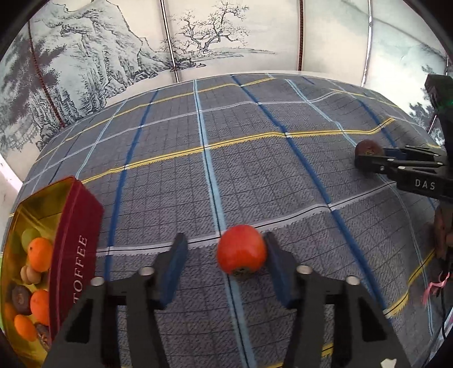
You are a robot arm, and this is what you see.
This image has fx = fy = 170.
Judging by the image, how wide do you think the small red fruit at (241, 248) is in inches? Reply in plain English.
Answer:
I'd put it at 1.2 inches.
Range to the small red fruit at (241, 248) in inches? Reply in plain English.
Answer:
Roughly 3.8 inches.
